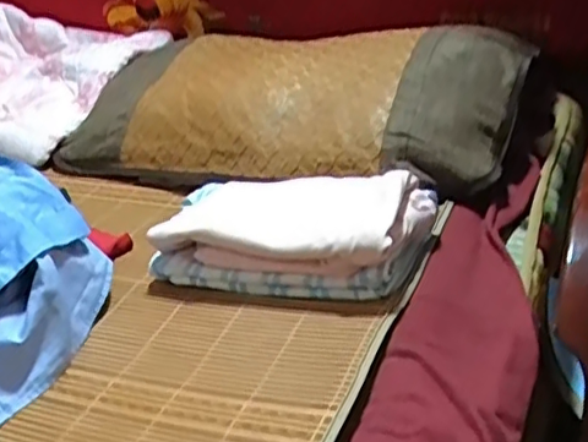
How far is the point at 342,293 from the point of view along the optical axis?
703mm

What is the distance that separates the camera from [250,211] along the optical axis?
80.4cm

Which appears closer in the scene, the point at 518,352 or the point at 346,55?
the point at 518,352

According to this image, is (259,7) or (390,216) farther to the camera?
(259,7)

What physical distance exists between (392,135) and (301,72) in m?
0.205

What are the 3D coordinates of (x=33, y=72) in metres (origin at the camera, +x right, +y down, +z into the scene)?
(-0.454, -0.259, 1.275)

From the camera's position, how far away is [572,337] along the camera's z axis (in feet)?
1.742

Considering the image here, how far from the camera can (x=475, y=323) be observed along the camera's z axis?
0.655 metres

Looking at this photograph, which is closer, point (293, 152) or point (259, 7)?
point (293, 152)

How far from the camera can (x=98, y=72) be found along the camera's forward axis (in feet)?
3.900

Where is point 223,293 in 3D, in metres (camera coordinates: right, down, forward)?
(-0.072, 0.073, 0.744)

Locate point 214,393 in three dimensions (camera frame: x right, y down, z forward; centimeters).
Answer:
(-6.6, 14.5, 61.4)

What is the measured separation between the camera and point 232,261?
74.4 centimetres

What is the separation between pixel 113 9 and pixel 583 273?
104.2cm

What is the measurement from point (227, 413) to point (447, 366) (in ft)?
0.608

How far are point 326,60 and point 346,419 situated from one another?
0.606 meters

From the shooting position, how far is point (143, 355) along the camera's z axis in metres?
0.683

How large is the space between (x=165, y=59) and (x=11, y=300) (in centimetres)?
59.2

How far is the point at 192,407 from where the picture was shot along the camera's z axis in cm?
60.5

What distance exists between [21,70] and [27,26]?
0.119 metres

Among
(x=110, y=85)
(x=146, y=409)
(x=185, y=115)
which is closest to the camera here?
(x=146, y=409)

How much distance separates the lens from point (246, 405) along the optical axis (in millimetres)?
591

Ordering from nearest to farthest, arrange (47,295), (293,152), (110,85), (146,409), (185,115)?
1. (146,409)
2. (47,295)
3. (293,152)
4. (185,115)
5. (110,85)
